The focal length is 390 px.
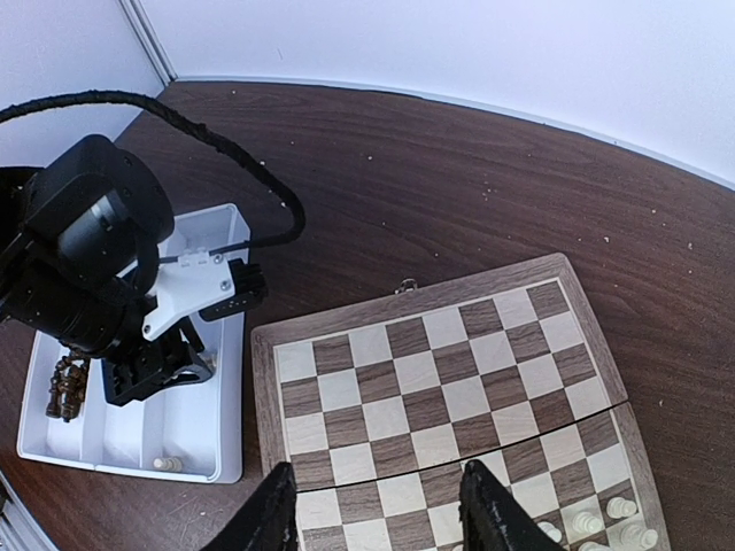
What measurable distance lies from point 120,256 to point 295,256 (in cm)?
22.3

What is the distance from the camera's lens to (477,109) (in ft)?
1.55

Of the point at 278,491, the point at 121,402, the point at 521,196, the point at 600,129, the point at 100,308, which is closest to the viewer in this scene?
the point at 278,491

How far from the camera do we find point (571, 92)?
418 mm

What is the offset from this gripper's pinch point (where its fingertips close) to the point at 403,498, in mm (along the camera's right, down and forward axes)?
(20, 105, 150)

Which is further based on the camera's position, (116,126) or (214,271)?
(116,126)

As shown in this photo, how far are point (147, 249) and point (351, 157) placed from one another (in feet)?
1.02

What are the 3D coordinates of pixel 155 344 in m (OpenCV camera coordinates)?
(-0.150, 0.050, 0.237)

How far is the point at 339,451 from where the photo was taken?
26.6 cm

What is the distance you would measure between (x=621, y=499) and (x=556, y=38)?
473 mm

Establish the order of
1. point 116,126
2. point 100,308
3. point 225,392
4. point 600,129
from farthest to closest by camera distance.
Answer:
1. point 116,126
2. point 600,129
3. point 225,392
4. point 100,308

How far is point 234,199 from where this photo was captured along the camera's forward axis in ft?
1.45

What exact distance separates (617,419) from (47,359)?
58.1 centimetres

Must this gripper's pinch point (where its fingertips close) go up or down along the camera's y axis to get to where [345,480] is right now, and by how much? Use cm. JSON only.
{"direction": "down", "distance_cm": 9.6}

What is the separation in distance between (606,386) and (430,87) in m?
0.44

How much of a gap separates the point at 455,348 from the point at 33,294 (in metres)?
0.29

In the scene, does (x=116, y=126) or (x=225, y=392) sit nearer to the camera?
(x=225, y=392)

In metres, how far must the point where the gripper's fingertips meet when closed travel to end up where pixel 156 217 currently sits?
0.17

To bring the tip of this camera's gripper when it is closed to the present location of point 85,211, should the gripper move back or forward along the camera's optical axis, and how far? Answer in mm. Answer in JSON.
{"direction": "forward", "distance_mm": 61}

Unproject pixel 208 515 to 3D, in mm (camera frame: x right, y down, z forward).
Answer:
(-141, 208, 268)

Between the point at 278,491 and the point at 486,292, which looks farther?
the point at 486,292

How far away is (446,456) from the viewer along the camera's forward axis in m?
0.25

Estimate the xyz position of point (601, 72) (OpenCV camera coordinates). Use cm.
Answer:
(27.8, -24.4, 37.7)

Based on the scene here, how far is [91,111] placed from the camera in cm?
54.6

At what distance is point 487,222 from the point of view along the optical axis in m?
0.38

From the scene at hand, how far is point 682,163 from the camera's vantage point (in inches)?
15.50

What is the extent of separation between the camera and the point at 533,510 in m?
0.22
